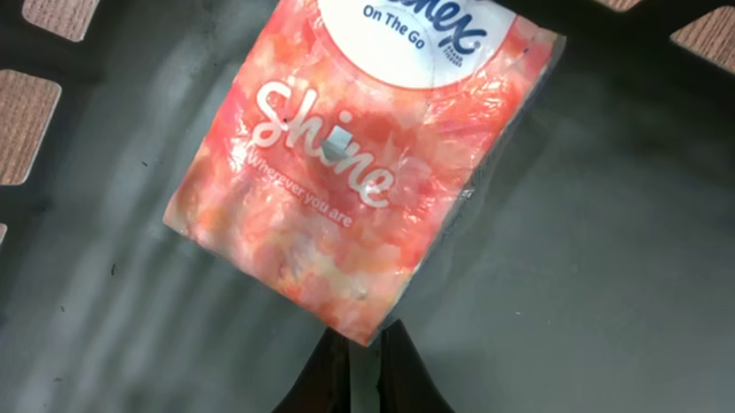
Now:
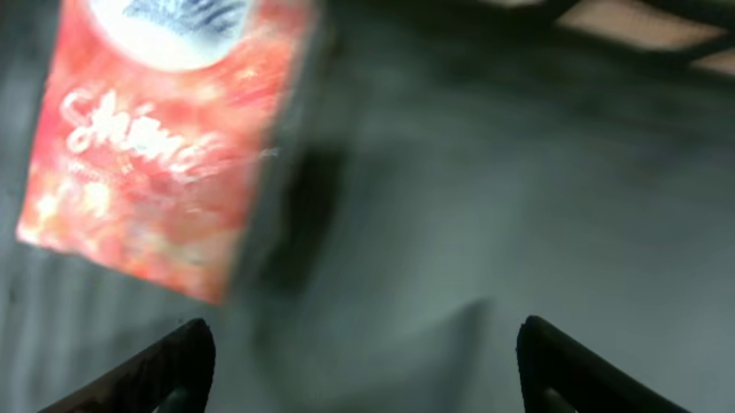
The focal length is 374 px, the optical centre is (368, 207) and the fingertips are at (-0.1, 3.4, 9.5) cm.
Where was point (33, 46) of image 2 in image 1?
[215, 23]
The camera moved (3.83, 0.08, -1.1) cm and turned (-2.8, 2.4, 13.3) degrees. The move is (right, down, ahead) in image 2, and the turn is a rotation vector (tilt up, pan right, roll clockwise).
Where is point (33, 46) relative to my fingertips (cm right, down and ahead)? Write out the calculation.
Match in image 1: (215, 23)
Lens distortion: small
Corrected for the turn = (215, 23) rotated by (2.8, -2.4, -13.3) degrees = (150, 40)
Disparity in x = 150 − 33 = 117 px
Pixels from centre = 150 − 368 = -218 px
Depth = (focal length × move right − pixels from centre × move ahead) / disparity = (374 × 3.83 − (-218) × (-1.1)) / 117 = (1432.42 − 239.8) / 117 = 1192.62 / 117 = 10.2 cm
Right of the camera ≈ -9.3 cm
Down from the camera ≈ -4.5 cm
From the fingertips = (right, down, depth) − fingertips = (-9.3, -4.5, 10.2) − (-0.1, 3.4, 9.5) = (-9.2, -7.9, 0.7) cm
Is that point where the fingertips would close? no
